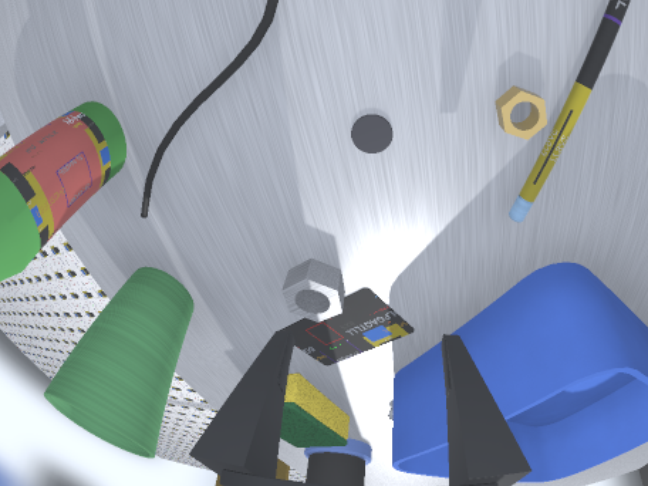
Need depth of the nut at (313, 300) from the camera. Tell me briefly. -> About 0.208 meters from the camera.
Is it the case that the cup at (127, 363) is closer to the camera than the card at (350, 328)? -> yep
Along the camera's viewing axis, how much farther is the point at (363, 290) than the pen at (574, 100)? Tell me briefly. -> Just about 0.098 meters.
